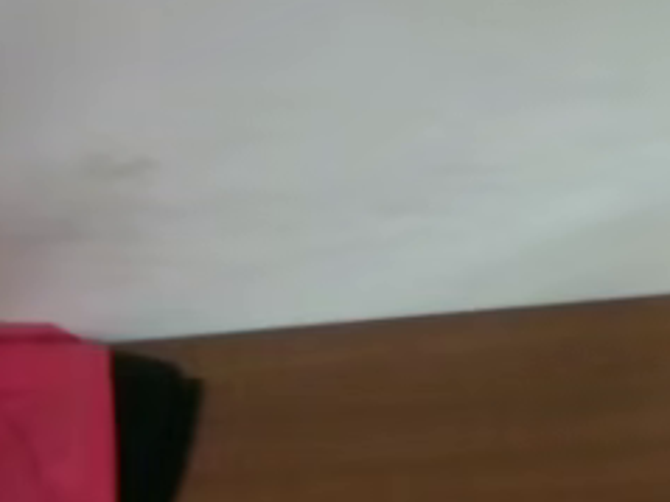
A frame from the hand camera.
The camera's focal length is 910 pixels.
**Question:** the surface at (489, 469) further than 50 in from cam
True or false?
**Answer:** False.

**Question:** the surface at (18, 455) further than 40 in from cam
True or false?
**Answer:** False.

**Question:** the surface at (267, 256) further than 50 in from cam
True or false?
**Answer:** False.

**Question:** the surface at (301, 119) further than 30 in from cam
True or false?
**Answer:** False.

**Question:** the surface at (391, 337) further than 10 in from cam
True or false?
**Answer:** True.

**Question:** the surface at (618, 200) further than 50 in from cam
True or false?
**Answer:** False.

